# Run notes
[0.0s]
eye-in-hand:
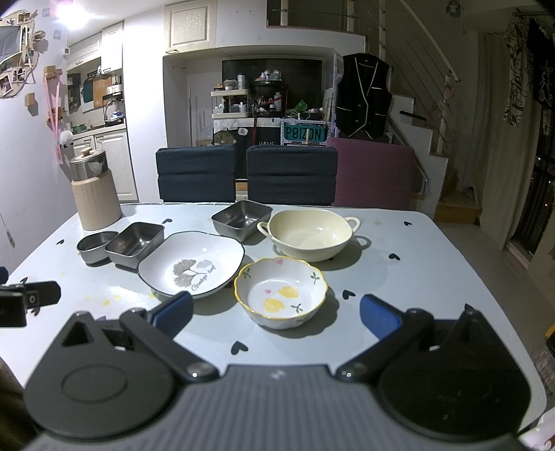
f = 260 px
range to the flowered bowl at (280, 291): 0.42 metres.
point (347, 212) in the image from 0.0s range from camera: 0.71 metres.
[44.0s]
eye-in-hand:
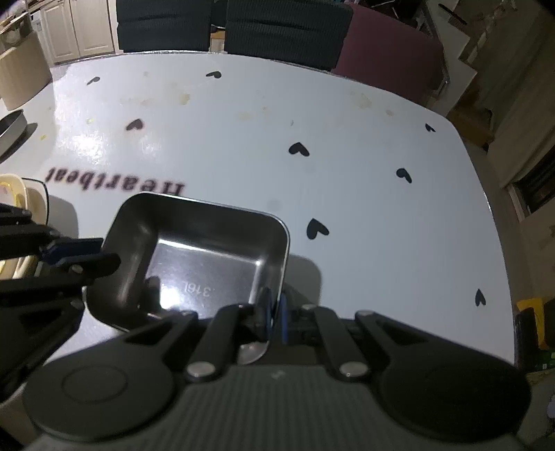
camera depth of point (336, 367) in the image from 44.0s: 0.06 metres.
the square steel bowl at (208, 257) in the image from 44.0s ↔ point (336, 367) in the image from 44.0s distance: 0.15 metres.
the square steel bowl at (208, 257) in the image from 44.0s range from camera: 0.19 metres.
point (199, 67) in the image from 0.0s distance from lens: 2.03 metres.
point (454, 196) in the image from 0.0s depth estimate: 2.45 metres.
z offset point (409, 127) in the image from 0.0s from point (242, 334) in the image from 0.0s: 1.55 metres.
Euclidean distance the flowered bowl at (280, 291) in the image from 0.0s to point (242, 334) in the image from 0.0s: 0.10 metres.
